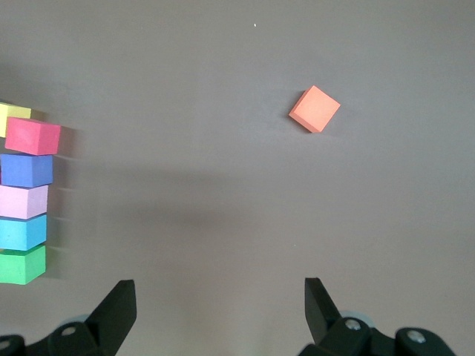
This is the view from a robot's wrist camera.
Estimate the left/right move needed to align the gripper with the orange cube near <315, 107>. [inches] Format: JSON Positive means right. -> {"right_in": 6.0}
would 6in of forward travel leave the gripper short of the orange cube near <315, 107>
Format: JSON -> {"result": true}
